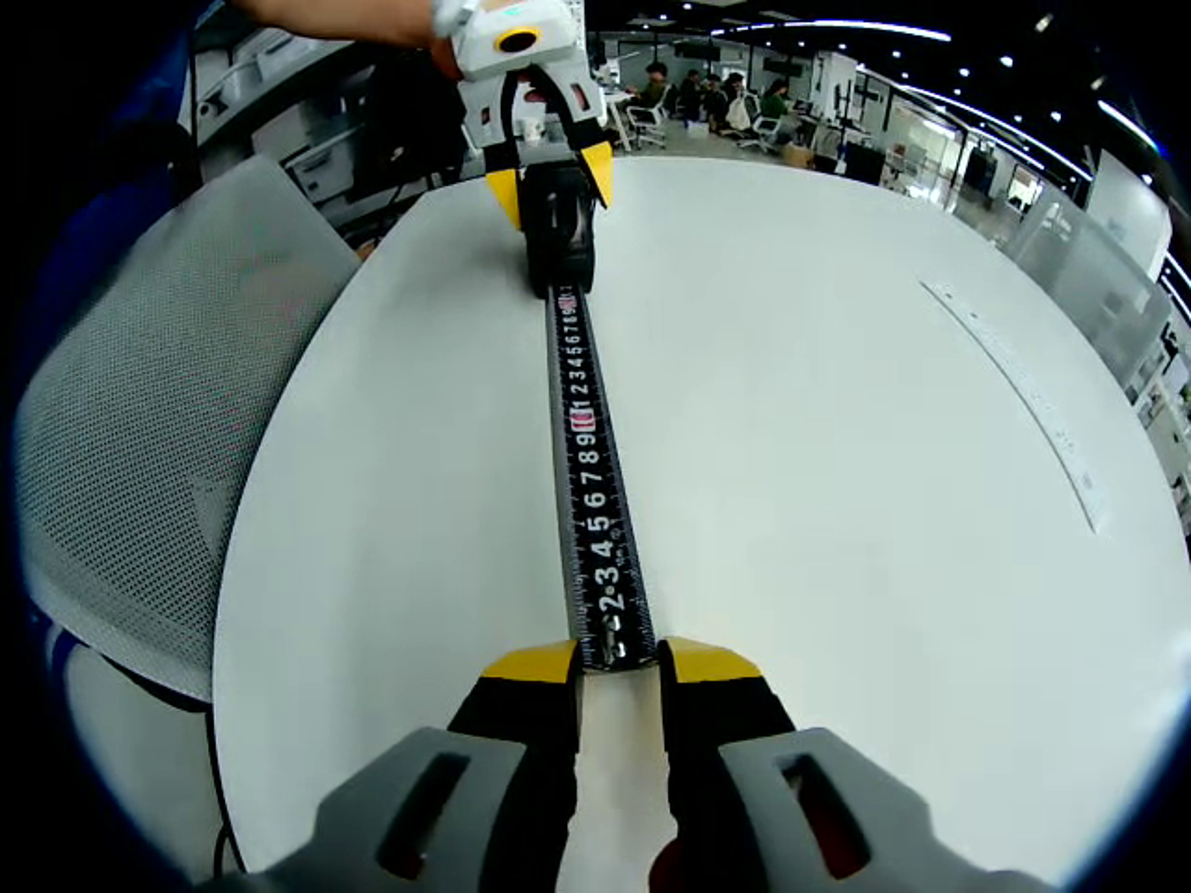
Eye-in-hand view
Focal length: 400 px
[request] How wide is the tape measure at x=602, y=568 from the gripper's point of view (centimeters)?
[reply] 2.4 cm.
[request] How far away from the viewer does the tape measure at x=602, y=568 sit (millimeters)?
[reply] 124 mm.
